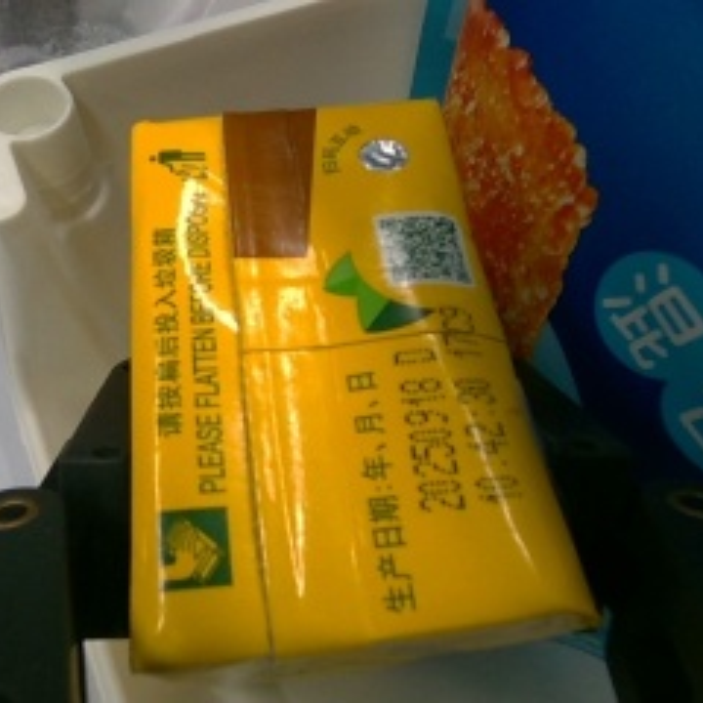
the yellow carton at [352, 534] how wide
Use centimeters.
Answer:
4.4 centimetres.
Looking at this photo, what's the depth of the yellow carton at [352, 534] (centimeters)?
Answer:
6.7 centimetres.
